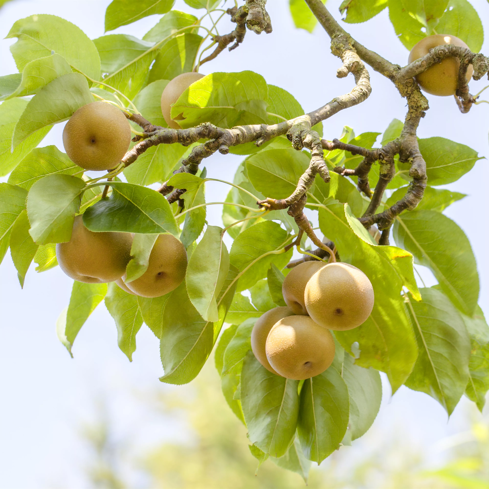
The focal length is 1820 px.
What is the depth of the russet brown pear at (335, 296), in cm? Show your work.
Opposite edges: (304, 296), (374, 296)
Real size ≈ 6.2 cm
Size in pixels = 374 − 304 = 70 px
Distance = focal length × real size / size in pixels = 1820 × 6.2 / 70 = 161.2 cm
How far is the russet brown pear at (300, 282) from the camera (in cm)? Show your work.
Opposite edges: (315, 260), (296, 314)
Real size ≈ 5.3 cm
Size in pixels = √((315 − 296)² + (314 − 260)²) = 57 px
Distance = focal length × real size / size in pixels = 1820 × 5.3 / 57 = 169.2 cm
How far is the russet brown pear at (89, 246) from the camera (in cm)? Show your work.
Opposite edges: (56, 245), (125, 271)
Real size ≈ 6.6 cm
Size in pixels = √((125 − 56)² + (271 − 245)²) = 74 px
Distance = focal length × real size / size in pixels = 1820 × 6.6 / 74 = 162.3 cm
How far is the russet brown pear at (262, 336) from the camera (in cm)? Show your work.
Opposite edges: (285, 306), (267, 370)
Real size ≈ 6.2 cm
Size in pixels = √((285 − 267)² + (370 − 306)²) = 66 px
Distance = focal length × real size / size in pixels = 1820 × 6.2 / 66 = 171.0 cm
